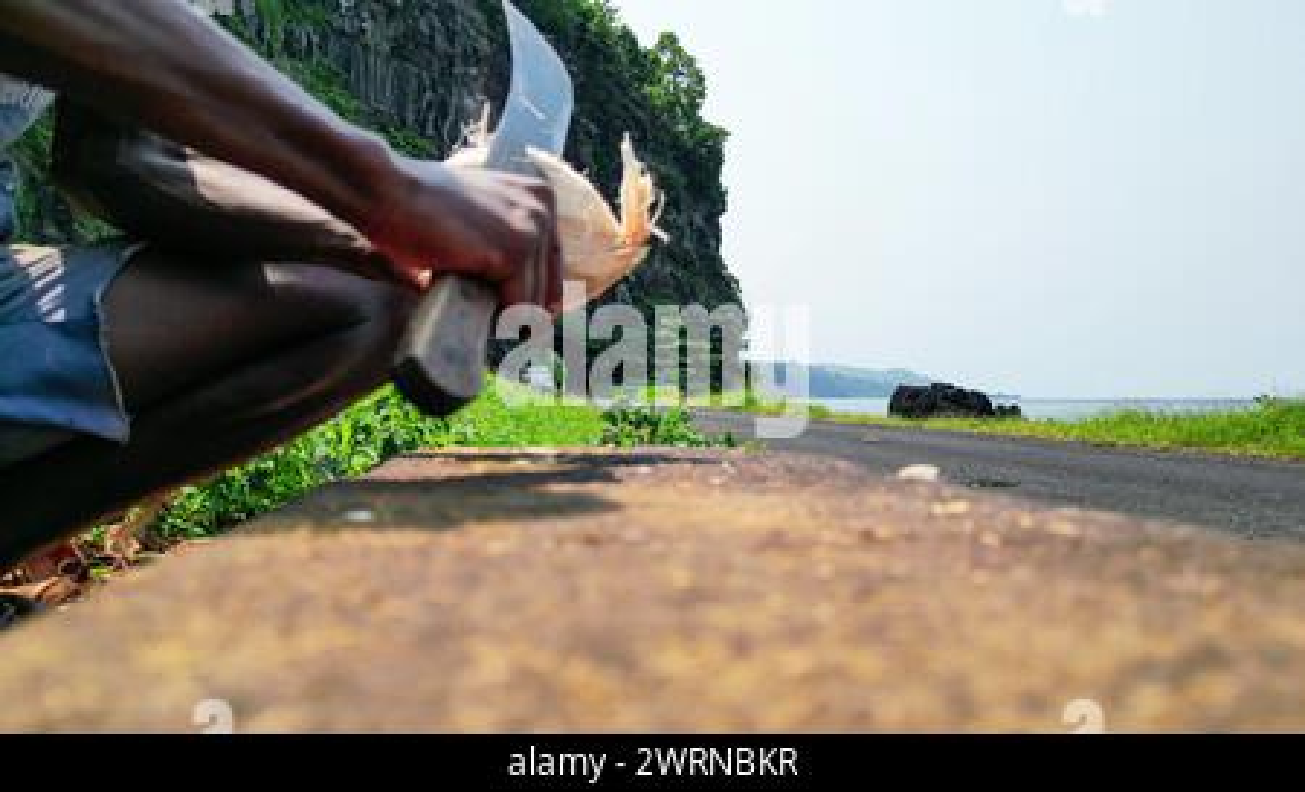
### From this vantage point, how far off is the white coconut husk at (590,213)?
around 185.0 cm

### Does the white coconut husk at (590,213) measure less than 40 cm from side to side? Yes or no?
yes

